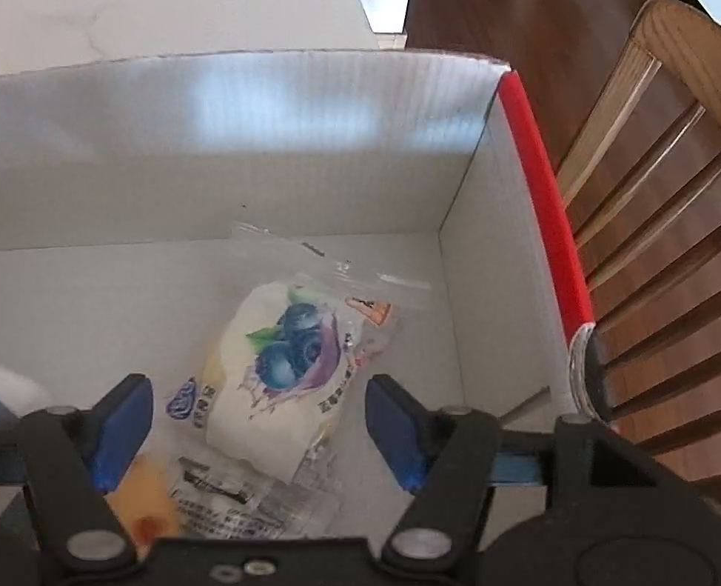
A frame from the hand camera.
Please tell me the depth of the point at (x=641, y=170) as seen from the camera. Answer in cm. Around 51.2 cm.
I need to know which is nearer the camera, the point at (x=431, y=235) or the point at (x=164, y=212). The point at (x=164, y=212).
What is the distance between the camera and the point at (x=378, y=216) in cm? Around 24.5 cm.
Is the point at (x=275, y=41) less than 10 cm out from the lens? No.
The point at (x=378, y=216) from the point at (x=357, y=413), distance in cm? Around 8.6 cm.
